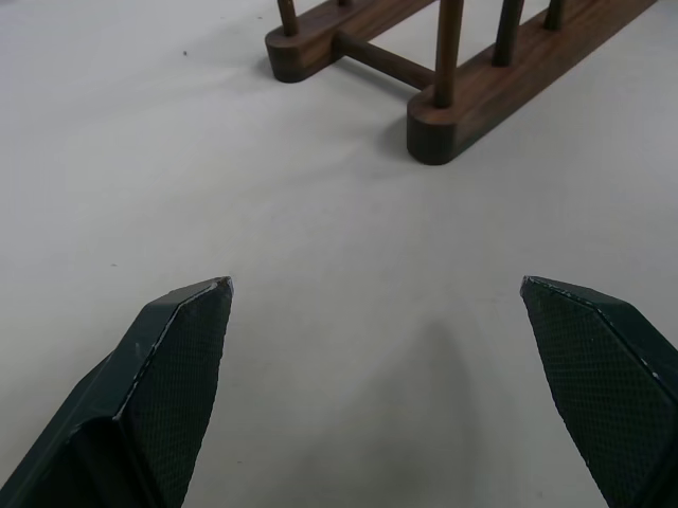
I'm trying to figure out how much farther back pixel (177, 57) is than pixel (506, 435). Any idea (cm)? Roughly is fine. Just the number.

14

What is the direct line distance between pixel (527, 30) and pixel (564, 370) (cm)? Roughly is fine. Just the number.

17

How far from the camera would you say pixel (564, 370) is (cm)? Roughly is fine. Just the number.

8

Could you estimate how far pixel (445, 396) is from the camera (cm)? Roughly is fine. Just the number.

11

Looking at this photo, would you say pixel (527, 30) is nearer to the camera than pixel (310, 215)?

no

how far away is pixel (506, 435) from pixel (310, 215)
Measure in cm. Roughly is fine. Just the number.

10

